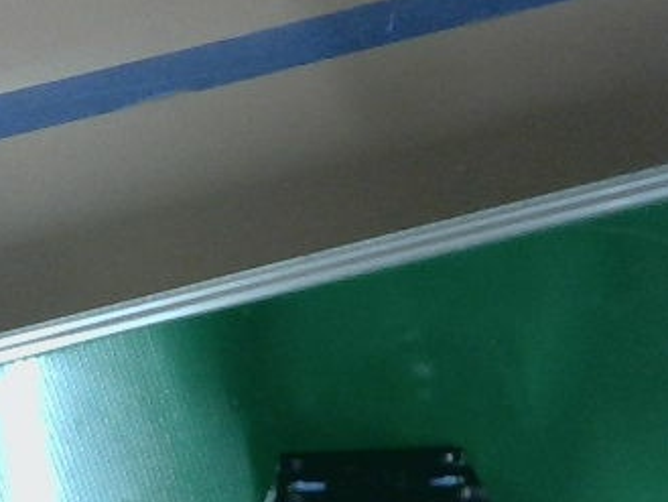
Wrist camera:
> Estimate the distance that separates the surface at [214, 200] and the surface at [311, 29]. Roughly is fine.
roughly 2 inches
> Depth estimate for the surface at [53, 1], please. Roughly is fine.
roughly 9 inches
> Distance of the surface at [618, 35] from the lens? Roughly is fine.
roughly 9 inches
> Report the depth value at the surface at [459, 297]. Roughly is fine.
roughly 6 inches
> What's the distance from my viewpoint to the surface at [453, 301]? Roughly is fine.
roughly 6 inches
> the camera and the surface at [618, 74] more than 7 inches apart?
yes
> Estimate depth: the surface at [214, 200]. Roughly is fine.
roughly 9 inches
